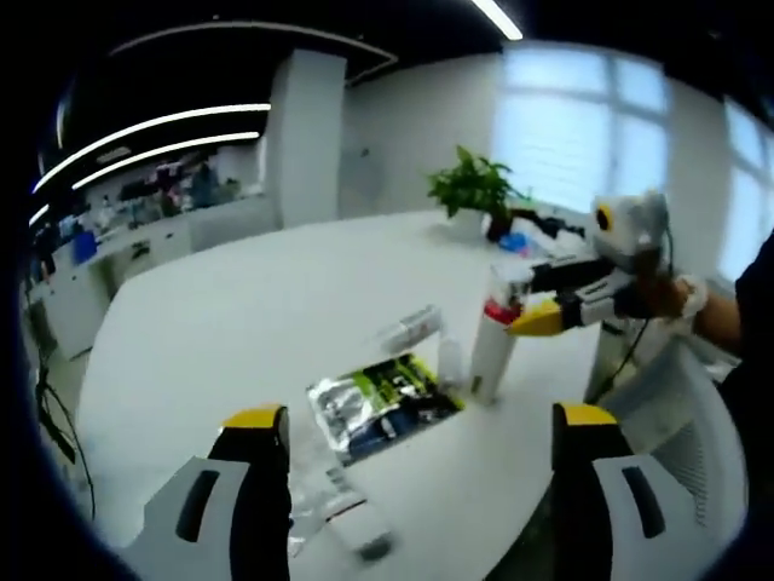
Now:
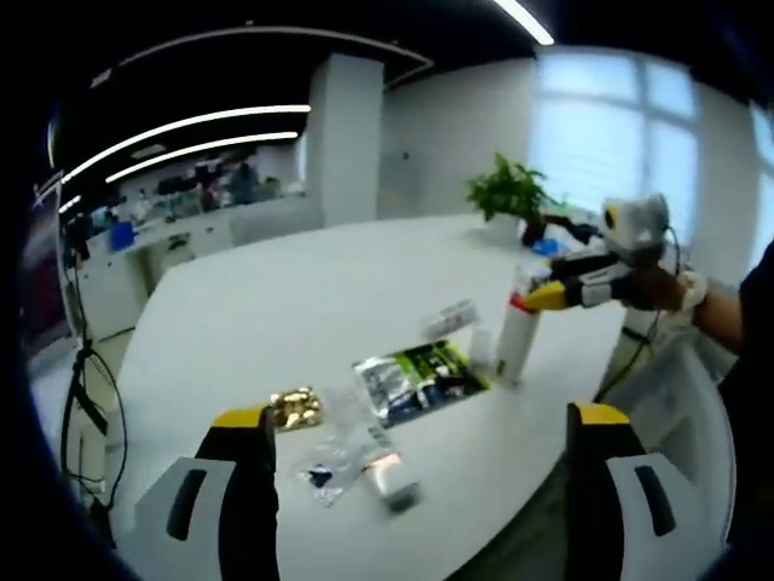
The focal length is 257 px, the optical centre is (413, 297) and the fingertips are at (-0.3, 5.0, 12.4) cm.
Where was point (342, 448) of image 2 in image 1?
[301, 491]
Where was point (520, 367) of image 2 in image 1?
[498, 381]
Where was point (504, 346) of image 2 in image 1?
[479, 360]
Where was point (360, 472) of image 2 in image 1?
[324, 522]
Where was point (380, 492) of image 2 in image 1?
[348, 544]
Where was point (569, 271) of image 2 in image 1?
[559, 282]
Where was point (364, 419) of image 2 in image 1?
[320, 459]
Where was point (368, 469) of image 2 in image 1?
[332, 519]
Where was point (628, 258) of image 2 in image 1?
[625, 264]
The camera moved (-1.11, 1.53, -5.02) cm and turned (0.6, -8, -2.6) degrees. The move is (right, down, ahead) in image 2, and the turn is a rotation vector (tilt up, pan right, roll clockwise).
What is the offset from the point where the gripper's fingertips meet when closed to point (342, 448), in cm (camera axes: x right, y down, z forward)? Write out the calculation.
Match in image 1: (301, 491)
Lens distortion: too large to triangulate
Depth by eye ≈ 23.2 cm
Right of the camera ≈ -7.5 cm
Down from the camera ≈ 16.0 cm
From the fingertips = (right, down, depth) − fingertips = (-7.5, 16.0, 23.2) − (-0.3, 5.0, 12.4) = (-7.2, 11.0, 10.8) cm
Between the fingers? no
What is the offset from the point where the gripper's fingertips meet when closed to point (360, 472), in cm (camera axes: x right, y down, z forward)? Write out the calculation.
Match in image 1: (324, 522)
Lens distortion: too large to triangulate
Depth by eye ≈ 18.7 cm
Right of the camera ≈ -4.6 cm
Down from the camera ≈ 15.5 cm
From the fingertips = (right, down, depth) − fingertips = (-4.6, 15.5, 18.7) − (-0.3, 5.0, 12.4) = (-4.3, 10.5, 6.3) cm
Between the fingers? no
